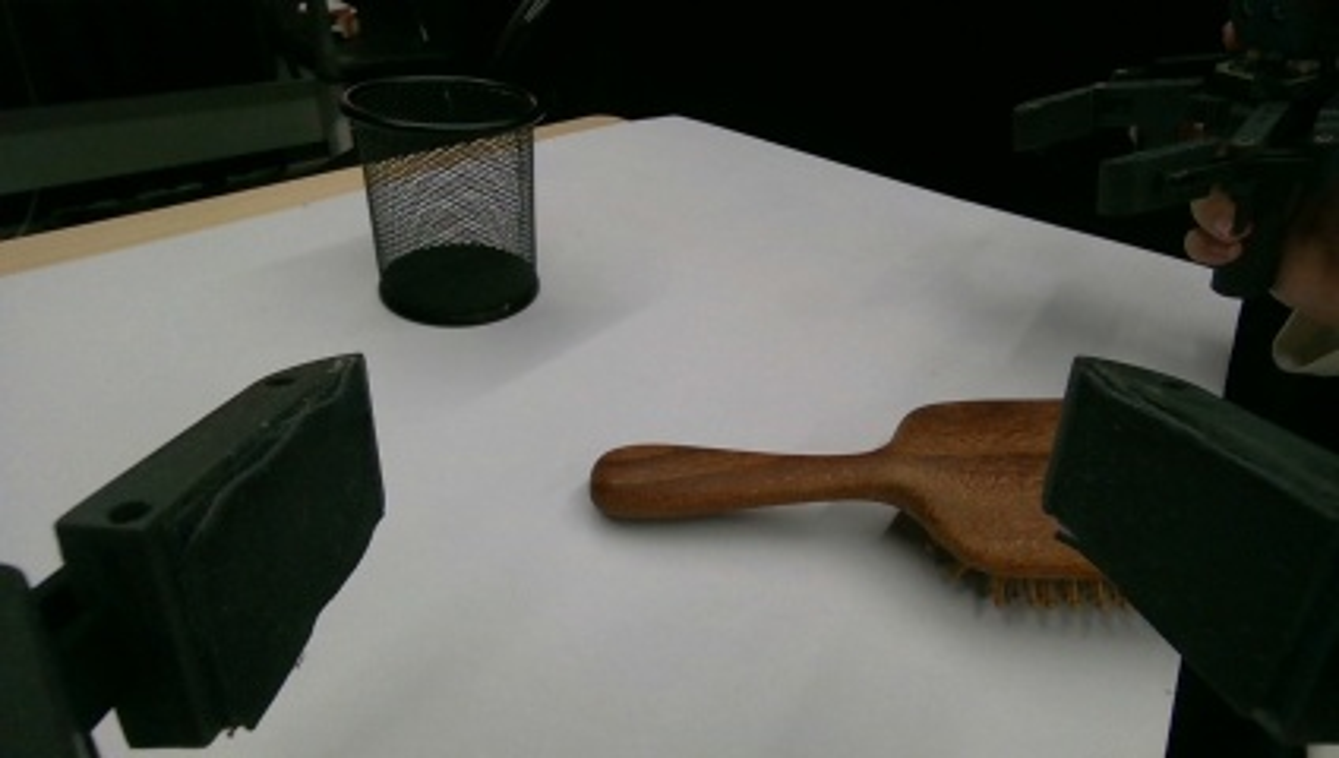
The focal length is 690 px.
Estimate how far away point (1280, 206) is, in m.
0.297
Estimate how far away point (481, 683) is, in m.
0.193
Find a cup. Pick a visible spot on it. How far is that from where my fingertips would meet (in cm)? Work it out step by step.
Where the fingertips would meet: pixel (730, 391), depth ≈ 11.2 cm
Cup: pixel (440, 127), depth ≈ 28.6 cm
Forward = object depth - fingertip depth = 28.6 - 11.2 = 17.4 cm
Right of the fingertips ≈ -10.6 cm
Down from the fingertips ≈ -10.7 cm
Total distance = sqrt(forward^2 + right^2 + down^2) = sqrt(17.4^2 + (-10.6)^2 + (-10.7)^2) = 23.0 cm
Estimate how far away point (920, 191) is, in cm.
58.6
